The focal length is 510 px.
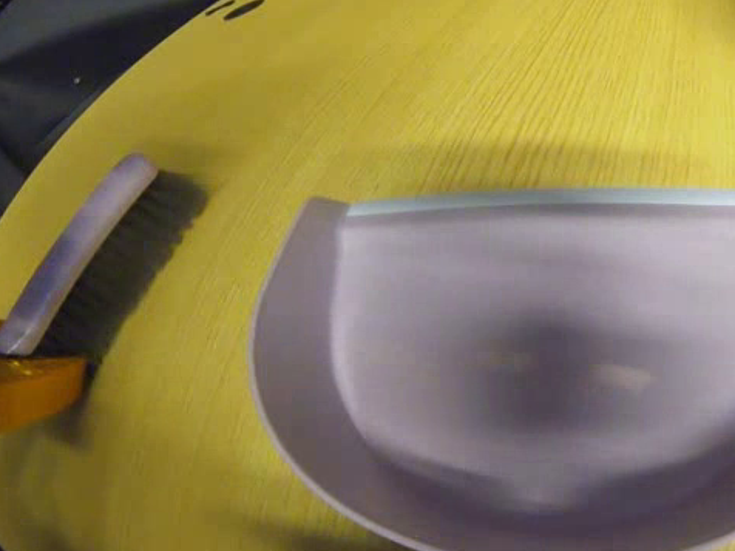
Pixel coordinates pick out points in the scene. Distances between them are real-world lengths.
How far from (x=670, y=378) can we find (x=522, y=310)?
5.6 centimetres

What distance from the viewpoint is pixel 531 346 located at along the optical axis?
153 mm

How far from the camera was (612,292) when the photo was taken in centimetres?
14.8

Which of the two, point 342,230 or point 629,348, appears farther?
point 342,230

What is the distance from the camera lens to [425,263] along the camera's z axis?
179 mm

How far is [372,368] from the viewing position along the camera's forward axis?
0.173m

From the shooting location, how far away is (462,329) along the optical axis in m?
0.165

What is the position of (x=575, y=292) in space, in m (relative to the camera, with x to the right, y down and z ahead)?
(0.068, 0.006, 0.153)

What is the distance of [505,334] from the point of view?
158 millimetres

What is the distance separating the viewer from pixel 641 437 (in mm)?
125

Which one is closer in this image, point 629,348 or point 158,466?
point 629,348

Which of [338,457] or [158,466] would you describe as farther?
[158,466]

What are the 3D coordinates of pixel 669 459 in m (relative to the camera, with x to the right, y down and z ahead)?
(0.087, 0.063, 0.117)

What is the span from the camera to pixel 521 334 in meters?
0.156

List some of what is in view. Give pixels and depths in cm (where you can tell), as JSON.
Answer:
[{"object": "pale dustpan", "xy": [564, 360], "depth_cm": 14.7}, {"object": "broom", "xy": [93, 243]}]

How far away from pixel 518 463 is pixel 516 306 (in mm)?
59

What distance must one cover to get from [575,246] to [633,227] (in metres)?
0.022

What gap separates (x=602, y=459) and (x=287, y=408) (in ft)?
0.325
